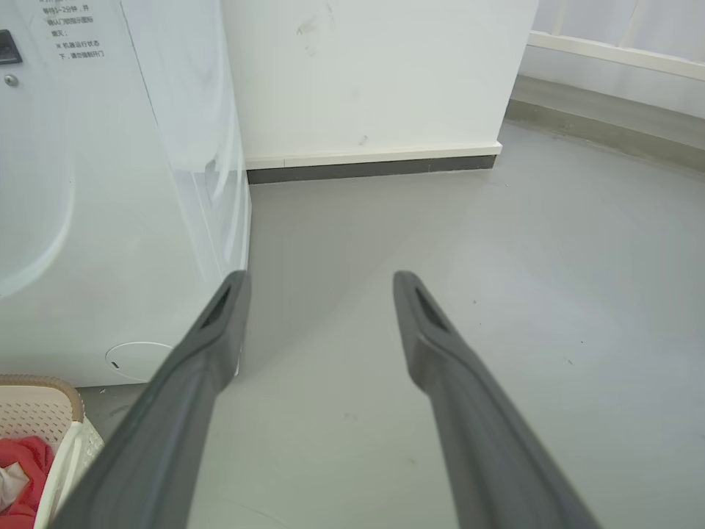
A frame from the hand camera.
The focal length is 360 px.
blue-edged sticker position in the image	Blue-edged sticker not visible
which nearer point (693, 80) or point (678, 297)	point (678, 297)
closer: point (439, 47) or point (1, 20)	point (1, 20)
